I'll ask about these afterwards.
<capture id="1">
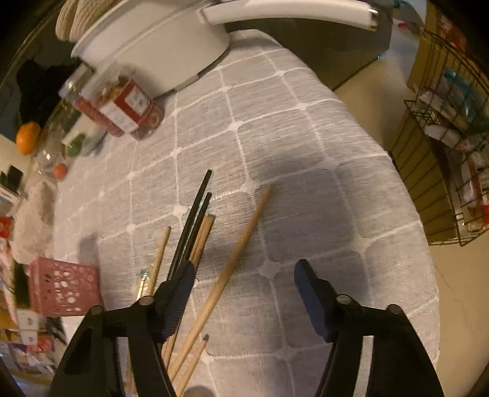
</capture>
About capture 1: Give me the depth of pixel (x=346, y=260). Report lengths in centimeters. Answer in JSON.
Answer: {"result_cm": 12.1}
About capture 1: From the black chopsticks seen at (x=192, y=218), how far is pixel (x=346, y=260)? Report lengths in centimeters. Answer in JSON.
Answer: {"result_cm": 13.2}
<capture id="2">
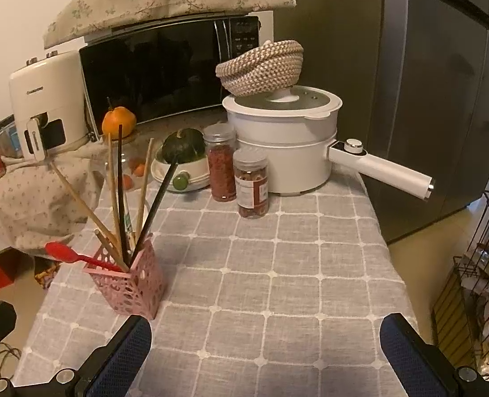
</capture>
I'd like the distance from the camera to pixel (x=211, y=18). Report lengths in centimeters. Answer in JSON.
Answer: {"result_cm": 56.8}
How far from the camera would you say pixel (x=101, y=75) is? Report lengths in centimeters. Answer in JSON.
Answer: {"result_cm": 55.0}
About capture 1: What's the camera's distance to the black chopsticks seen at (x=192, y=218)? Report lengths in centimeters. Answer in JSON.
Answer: {"result_cm": 16.4}
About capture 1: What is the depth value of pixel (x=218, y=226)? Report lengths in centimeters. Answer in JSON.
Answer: {"result_cm": 15.6}
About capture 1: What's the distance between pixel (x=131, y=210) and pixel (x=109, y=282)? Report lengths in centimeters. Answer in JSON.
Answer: {"result_cm": 9.5}
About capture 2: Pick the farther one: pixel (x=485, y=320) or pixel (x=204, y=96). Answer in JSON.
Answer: {"result": "pixel (x=204, y=96)"}
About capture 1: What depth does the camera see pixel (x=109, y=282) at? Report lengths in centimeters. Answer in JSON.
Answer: {"result_cm": 17.8}
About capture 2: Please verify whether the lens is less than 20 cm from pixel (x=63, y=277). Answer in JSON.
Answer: {"result": false}
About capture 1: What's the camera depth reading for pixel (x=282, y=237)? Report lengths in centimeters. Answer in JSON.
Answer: {"result_cm": 14.0}
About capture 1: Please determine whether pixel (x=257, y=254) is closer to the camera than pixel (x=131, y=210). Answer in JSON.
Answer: {"result": true}
